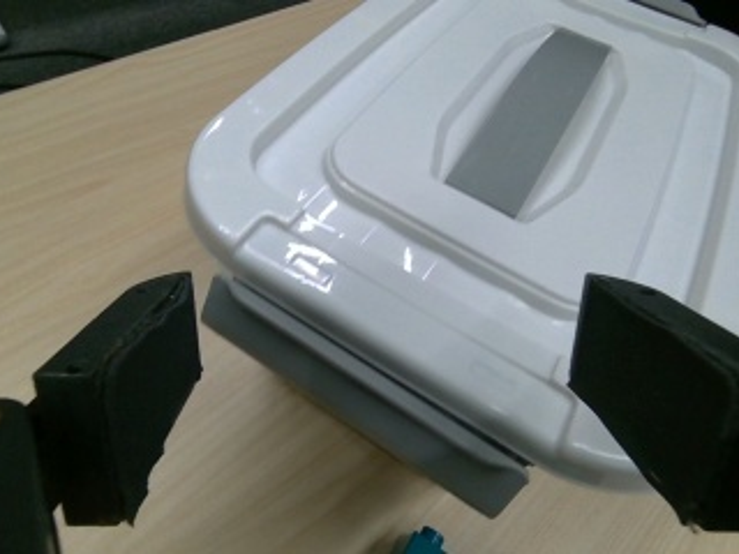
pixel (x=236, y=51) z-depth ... 40 centimeters
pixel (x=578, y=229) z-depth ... 16 centimeters
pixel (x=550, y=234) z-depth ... 16 centimeters
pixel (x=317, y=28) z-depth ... 44 centimeters
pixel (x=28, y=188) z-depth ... 29 centimeters
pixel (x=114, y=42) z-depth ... 137 centimeters
